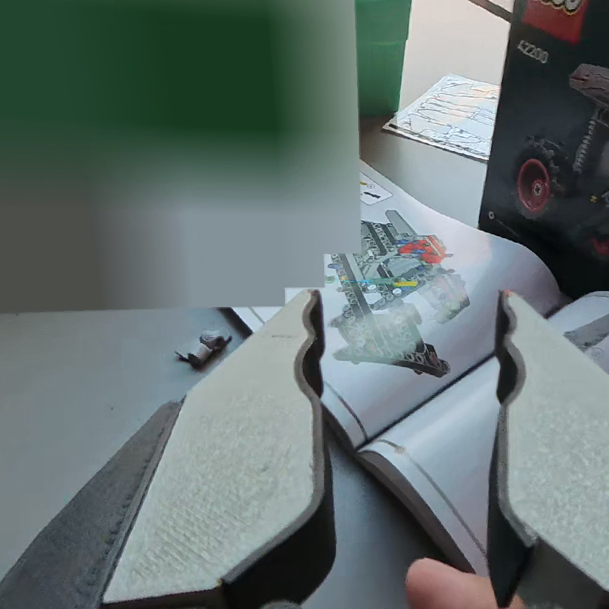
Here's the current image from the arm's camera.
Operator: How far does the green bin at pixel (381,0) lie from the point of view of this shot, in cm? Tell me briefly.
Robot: 31.9 centimetres or so.
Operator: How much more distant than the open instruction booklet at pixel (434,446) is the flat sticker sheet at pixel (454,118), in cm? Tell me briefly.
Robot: I'd say 20.1 centimetres.
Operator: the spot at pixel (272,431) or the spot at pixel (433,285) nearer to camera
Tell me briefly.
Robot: Should be the spot at pixel (272,431).
